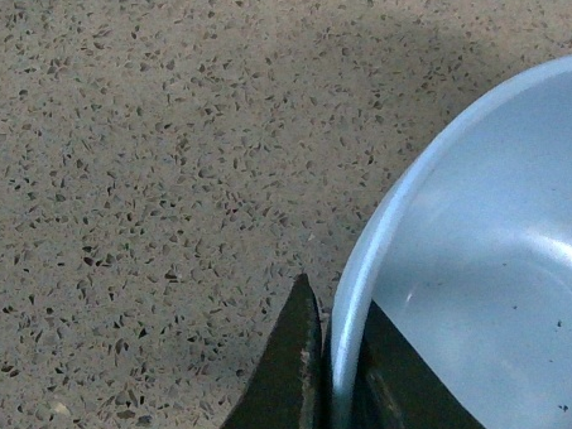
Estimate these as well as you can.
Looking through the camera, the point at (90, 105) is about 5.7 inches away.
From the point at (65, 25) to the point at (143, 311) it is 3.5 inches.
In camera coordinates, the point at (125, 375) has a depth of 5.2 inches.
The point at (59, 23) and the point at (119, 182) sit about 2.1 inches from each other.
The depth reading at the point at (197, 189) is 5.8 inches.
